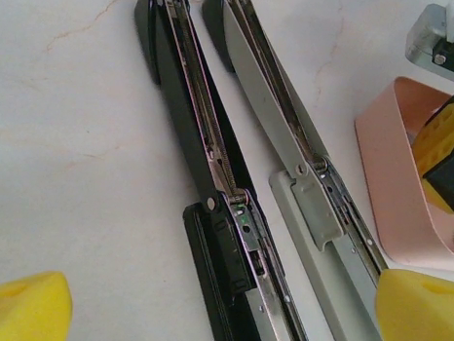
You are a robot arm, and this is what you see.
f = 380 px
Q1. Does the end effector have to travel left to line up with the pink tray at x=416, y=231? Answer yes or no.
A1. No

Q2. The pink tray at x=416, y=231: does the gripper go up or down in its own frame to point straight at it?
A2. Down

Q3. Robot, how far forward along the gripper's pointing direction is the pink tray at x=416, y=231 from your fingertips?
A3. 11.1 centimeters

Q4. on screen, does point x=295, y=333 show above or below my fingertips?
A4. Below

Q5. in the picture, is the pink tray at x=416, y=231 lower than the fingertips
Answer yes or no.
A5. No

